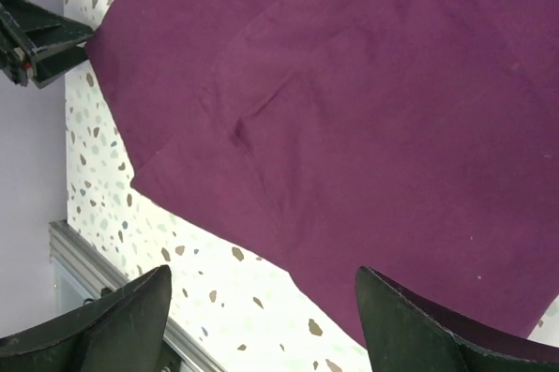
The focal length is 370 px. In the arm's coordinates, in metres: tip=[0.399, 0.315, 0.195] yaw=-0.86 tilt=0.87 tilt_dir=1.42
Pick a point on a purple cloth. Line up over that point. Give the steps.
Purple cloth: pixel (337, 135)
Going straight down, the gripper lands at: (381, 218)
Error right in the image ~ -0.035 m
Error up in the image ~ 0.054 m
Image right, in the arm's axes = (cos(yaw), sin(yaw)) = (cos(-0.86), sin(-0.86)) = (0.652, -0.758)
Image up, in the arm's axes = (-sin(yaw), cos(yaw)) = (0.758, 0.652)
Move = error right * image right + error up * image up = -0.035 * (0.652, -0.758) + 0.054 * (0.758, 0.652) = (0.018, 0.062) m
New position = tip + move = (0.399, 0.315) + (0.018, 0.062) = (0.417, 0.377) m
Distance to move = sqrt(0.018**2 + 0.062**2) = 0.065 m
Lined up before the move (within 0.02 m)? 0.065 >= 0.02, so no
